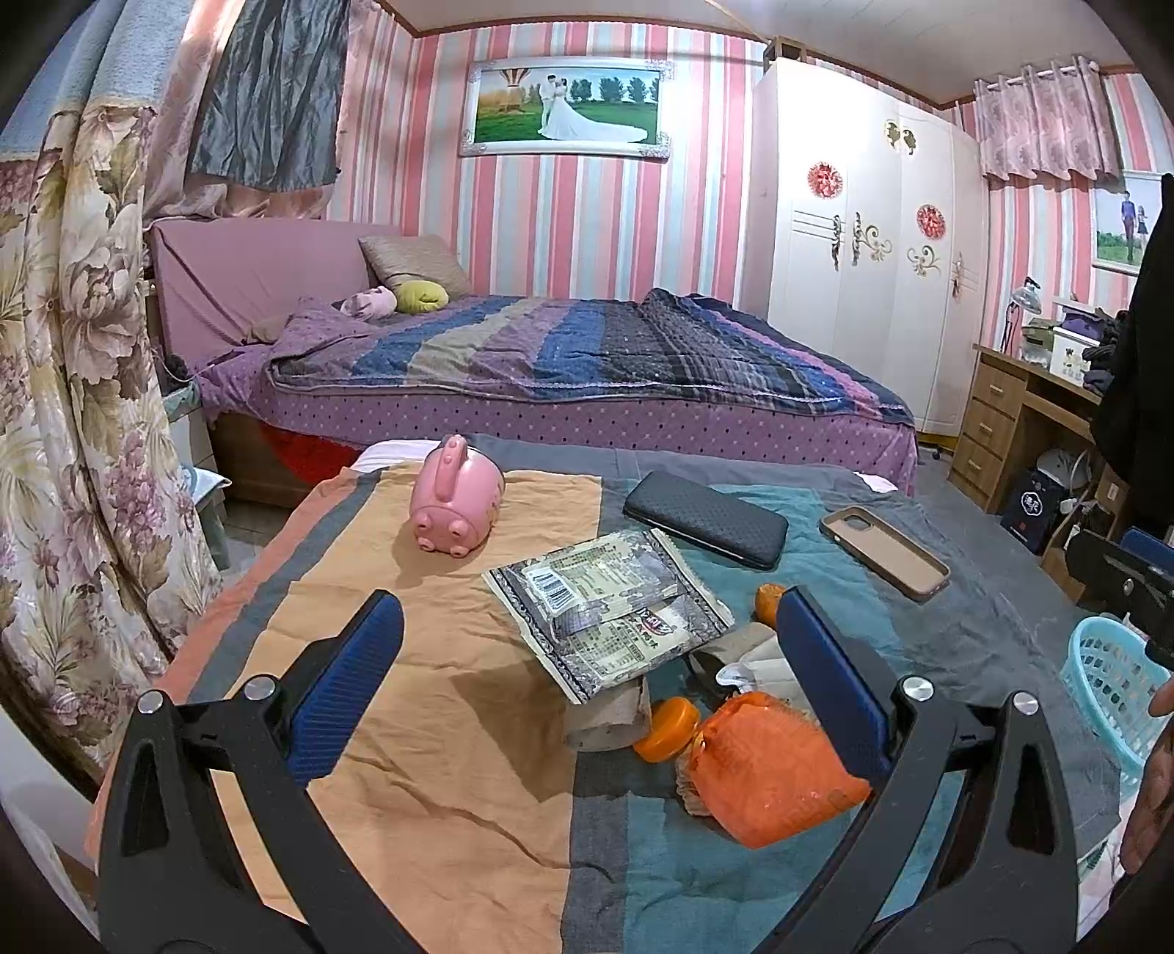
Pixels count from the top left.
Give me a length estimate for the black wallet.
15.4 centimeters
Tell me the distance from the camera to the striped cloth.
20.5 centimeters
How far from the camera would you say the orange snack bag is?
15.4 centimeters
Estimate the distance that separates the pink piggy bank at (456, 507) and the black wallet at (709, 518).
22.6 centimeters
